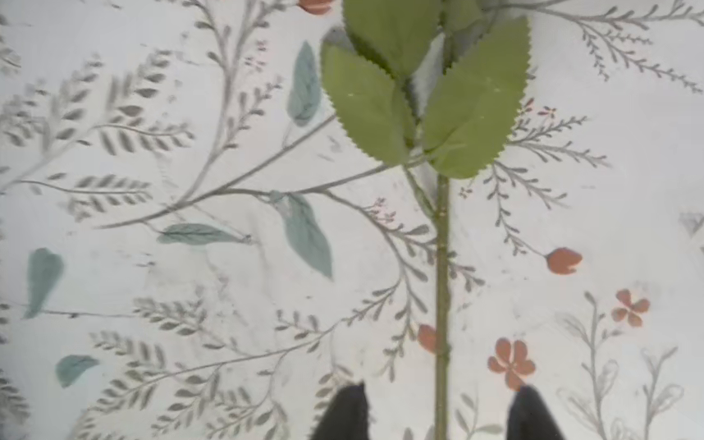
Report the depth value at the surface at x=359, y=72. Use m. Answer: About 0.205 m.
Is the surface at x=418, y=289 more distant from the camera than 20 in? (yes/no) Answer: No.
